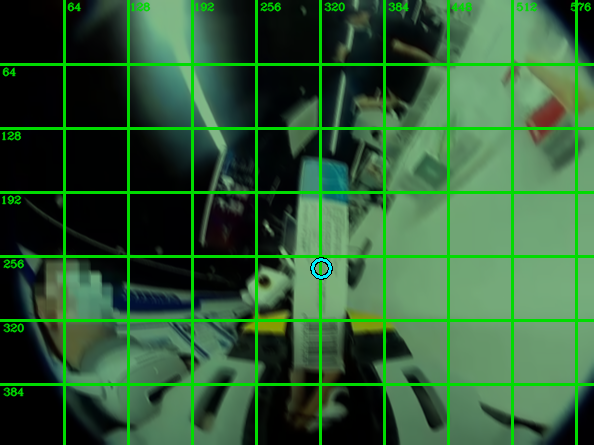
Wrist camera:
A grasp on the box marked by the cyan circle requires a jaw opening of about one inch.
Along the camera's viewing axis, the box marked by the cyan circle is four inches out.
